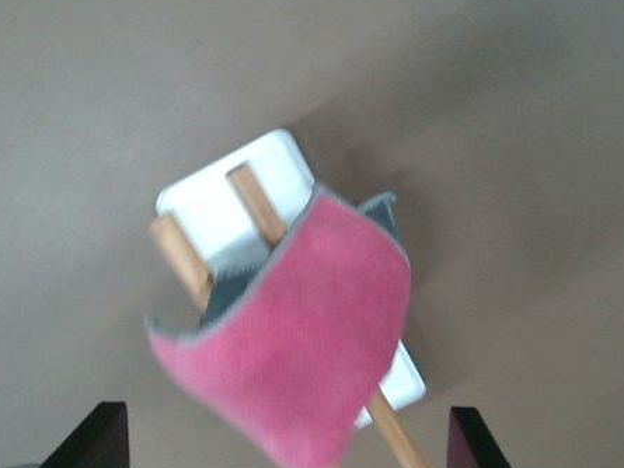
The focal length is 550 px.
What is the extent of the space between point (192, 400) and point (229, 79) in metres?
0.25

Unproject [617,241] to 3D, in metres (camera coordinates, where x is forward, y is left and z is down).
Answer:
(0.414, -0.237, 0.006)

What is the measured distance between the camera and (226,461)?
1.488 feet

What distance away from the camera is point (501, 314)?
0.43 m

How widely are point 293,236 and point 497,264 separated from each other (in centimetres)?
19.7

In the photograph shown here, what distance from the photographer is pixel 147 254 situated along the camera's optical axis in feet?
1.31

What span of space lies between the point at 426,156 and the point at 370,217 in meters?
0.08

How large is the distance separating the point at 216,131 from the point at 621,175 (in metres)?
0.30

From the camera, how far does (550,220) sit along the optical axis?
0.41 meters

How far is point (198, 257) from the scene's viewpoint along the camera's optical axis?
0.904 ft

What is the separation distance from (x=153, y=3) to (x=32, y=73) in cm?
9.3

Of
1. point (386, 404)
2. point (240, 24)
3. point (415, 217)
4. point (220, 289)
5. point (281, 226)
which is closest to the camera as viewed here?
point (220, 289)

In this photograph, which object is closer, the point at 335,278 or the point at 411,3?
the point at 335,278

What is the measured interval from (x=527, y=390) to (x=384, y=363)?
0.21m

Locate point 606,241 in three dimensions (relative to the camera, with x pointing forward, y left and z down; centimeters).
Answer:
(41.3, -22.8, 0.6)

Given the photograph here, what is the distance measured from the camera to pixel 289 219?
38.9 centimetres

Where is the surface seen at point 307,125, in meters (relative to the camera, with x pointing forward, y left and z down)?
(0.378, 0.003, -0.075)

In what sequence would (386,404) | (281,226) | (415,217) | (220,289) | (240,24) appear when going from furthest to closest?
(415,217) > (240,24) > (386,404) > (281,226) > (220,289)

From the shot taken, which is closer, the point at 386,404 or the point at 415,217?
the point at 386,404

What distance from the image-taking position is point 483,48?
368 millimetres

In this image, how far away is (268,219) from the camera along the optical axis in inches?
11.43

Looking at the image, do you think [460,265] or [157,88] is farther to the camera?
[460,265]

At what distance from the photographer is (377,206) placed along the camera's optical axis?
34.6 centimetres
